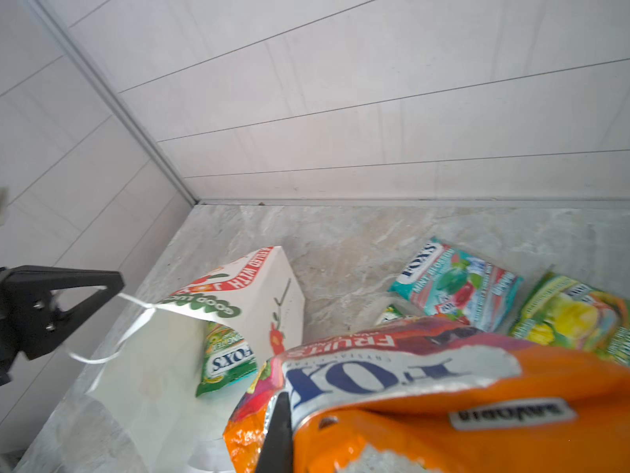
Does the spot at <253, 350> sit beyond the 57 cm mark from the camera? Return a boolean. False
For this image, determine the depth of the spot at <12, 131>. Approximately 50.4 cm.
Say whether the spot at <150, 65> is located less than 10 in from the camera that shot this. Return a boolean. False
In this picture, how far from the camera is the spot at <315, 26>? It's about 42.1 cm away.
